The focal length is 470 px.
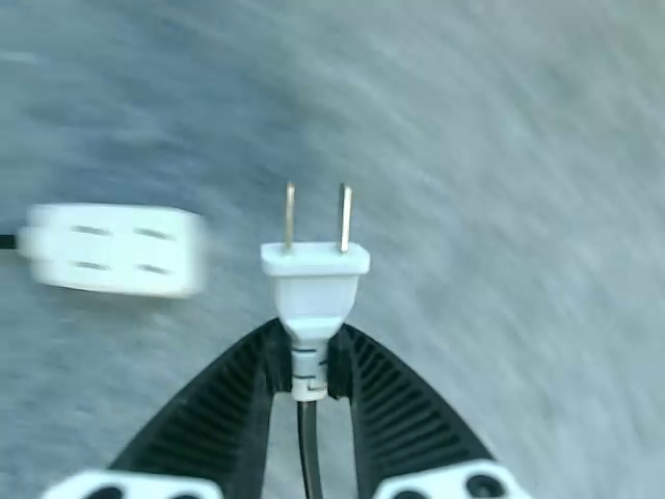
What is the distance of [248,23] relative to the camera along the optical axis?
0.194 meters

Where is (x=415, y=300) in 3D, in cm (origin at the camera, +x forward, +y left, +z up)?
(19.8, -3.6, -2.3)

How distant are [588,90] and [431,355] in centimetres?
12.9

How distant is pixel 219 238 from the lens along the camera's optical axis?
7.67 inches

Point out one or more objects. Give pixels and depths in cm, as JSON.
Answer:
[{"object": "white two-prong plug", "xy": [311, 273], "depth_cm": 11.5}, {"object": "white outlet socket", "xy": [115, 250], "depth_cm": 17.7}]

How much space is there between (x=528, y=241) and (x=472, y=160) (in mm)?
42

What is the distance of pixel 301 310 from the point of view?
0.389 ft

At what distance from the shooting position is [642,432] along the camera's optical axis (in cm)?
20.3

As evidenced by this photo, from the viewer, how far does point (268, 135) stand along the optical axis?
0.195 m

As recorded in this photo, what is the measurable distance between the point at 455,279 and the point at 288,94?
10.4 cm

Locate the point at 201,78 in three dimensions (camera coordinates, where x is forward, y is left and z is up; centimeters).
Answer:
(19.4, 5.2, 6.8)

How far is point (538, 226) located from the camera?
0.655ft

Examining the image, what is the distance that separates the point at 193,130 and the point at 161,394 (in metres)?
0.110

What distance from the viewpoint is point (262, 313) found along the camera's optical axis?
19.6cm

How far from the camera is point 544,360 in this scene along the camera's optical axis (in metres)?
0.201
